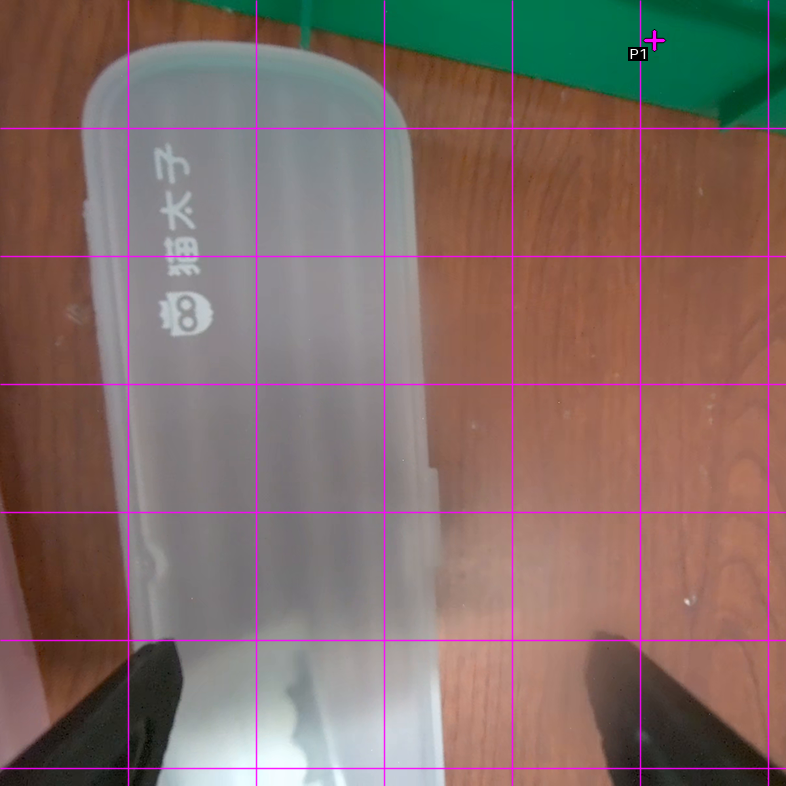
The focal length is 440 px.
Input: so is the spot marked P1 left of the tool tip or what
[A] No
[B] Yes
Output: [A]
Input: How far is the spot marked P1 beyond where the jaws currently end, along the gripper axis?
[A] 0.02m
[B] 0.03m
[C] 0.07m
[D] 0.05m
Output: [C]
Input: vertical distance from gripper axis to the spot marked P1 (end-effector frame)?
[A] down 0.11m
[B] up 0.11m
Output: [B]
